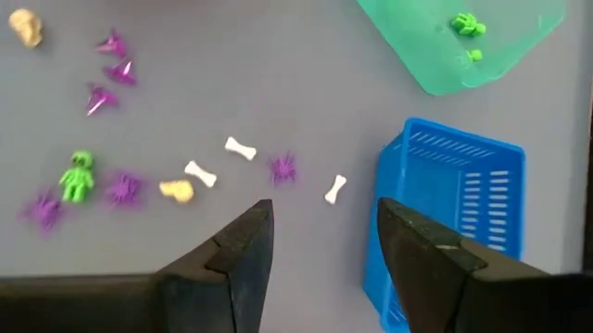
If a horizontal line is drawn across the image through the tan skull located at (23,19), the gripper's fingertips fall below it.
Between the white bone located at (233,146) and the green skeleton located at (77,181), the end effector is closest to the white bone.
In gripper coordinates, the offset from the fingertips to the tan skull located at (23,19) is 203 mm left, 77 mm up and 138 mm forward.
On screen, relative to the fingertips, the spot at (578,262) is lower.
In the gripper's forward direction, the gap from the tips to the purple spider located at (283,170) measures 138 mm.
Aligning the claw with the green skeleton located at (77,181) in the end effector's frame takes 163 mm left and 28 mm down.
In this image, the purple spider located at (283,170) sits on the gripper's left.
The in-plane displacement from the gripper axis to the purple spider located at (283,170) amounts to 23 mm left and 37 mm down.
